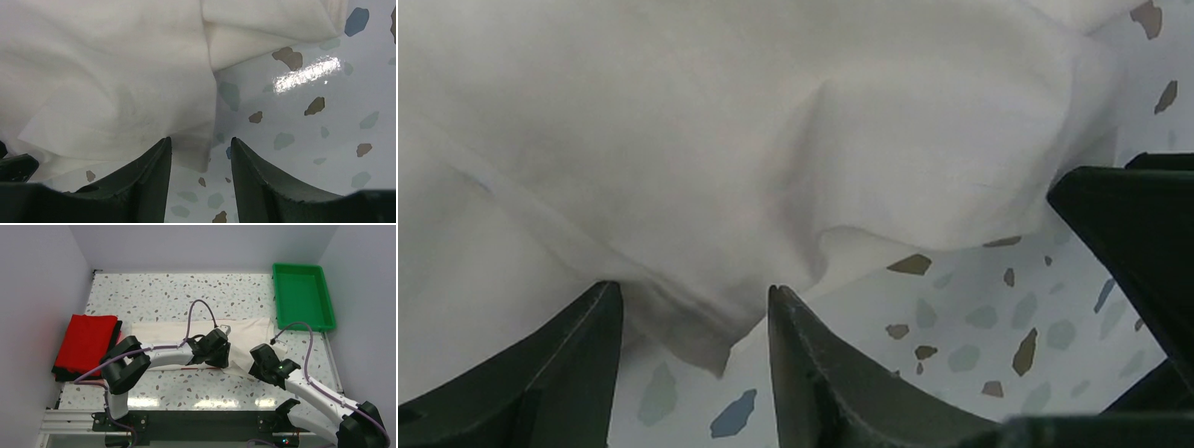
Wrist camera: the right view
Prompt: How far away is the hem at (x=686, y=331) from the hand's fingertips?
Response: 19mm

